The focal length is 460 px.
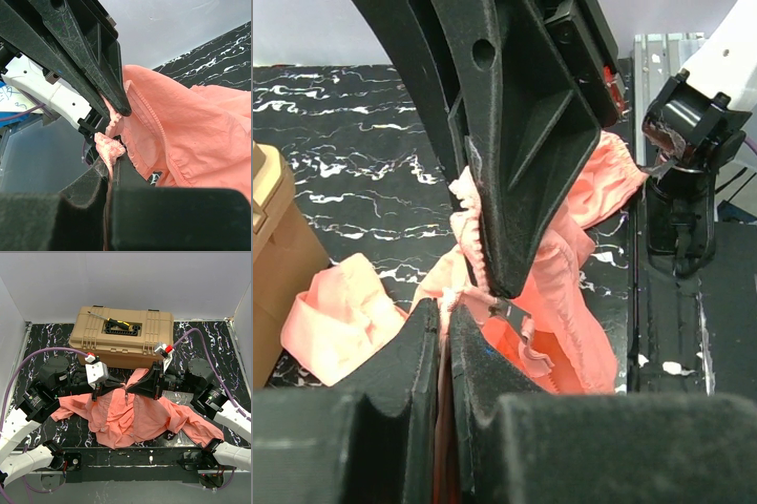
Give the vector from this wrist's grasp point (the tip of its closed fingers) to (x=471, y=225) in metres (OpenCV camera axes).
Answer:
(0.009, -0.028, 0.003)

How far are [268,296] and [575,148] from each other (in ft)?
1.225

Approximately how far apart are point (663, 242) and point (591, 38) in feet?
1.298

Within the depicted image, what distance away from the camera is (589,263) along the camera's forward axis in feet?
1.759

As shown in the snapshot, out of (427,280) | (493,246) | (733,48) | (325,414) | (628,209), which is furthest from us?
(628,209)

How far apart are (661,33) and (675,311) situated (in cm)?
46.5

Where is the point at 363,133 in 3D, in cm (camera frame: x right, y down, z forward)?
(-21.7, -18.0, 67.1)

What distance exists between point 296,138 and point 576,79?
624mm

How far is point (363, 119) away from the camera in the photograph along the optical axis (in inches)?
27.08

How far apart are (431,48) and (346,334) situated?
32.4cm

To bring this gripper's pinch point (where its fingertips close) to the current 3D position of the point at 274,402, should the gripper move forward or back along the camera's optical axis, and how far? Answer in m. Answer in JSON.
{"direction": "back", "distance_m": 0.116}

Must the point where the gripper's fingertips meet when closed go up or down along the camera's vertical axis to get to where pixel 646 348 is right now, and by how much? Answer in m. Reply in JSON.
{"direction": "down", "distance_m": 0.079}

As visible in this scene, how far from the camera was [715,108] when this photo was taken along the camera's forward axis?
1.433ft

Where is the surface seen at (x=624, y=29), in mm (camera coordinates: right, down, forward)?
(183, -345, 732)

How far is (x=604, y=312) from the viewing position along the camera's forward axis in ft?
1.652

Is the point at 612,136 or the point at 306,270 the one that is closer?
the point at 306,270

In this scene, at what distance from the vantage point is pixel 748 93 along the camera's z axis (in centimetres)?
43.4

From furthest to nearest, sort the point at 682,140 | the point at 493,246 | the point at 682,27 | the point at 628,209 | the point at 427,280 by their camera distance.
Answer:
1. the point at 682,27
2. the point at 628,209
3. the point at 427,280
4. the point at 682,140
5. the point at 493,246

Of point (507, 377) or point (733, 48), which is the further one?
point (733, 48)

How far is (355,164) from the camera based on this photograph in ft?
2.100

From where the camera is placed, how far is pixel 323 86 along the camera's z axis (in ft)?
2.428

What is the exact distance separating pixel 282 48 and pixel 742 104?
29.83 inches

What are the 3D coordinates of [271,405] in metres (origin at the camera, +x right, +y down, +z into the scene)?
(-0.017, 0.011, 0.031)

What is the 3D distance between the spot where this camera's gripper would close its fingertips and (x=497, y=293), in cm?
2.2

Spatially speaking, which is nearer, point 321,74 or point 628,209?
point 628,209

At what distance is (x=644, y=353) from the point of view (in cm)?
48.0

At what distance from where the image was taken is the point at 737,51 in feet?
1.381
